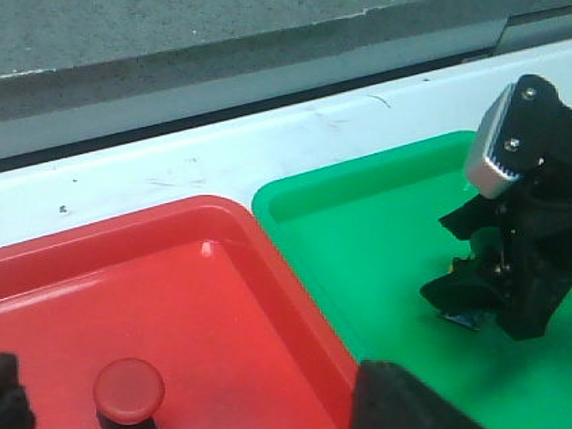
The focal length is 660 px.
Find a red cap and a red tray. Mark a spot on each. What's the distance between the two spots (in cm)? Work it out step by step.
Red cap: pixel (128, 386), depth: about 35.6 cm
Red tray: pixel (182, 287), depth: about 49.9 cm
Gap in the image plane: about 5.2 cm
Depth gap = 49.9 - 35.6 = 14.3 cm
Straight-line distance = sqrt(gap in the image plane^2 + depth gap^2) = sqrt(5.2^2 + 14.3^2) = 15.2 cm
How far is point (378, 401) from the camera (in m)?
0.102
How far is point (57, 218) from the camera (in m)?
0.541
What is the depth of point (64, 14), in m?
0.568
